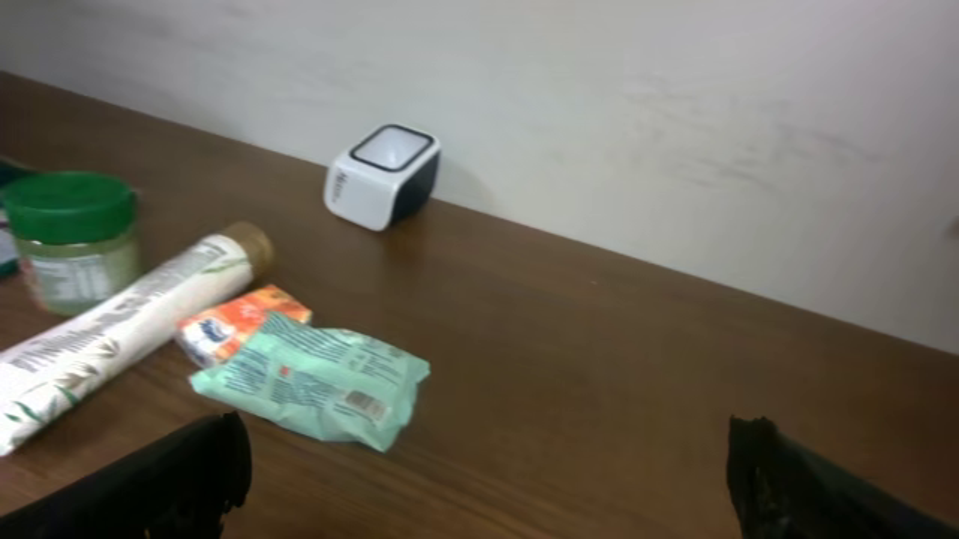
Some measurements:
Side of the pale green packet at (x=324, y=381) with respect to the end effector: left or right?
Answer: left
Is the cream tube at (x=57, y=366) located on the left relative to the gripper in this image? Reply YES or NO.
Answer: YES
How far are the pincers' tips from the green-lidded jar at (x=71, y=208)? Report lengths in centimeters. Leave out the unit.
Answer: 33.6
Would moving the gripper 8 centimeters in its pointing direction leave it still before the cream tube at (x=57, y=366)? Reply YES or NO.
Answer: YES
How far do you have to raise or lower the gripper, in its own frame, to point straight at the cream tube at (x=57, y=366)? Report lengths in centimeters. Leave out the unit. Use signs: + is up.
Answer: -8.9
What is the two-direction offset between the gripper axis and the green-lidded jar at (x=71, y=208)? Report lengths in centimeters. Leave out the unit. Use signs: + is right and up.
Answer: -25.6, -2.1
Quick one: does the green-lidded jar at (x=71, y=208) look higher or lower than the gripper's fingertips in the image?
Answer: higher
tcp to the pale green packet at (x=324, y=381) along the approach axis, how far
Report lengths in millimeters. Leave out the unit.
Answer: 163
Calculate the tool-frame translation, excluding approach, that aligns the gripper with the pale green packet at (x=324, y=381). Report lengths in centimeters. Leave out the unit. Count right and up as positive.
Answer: -9.1, -11.1
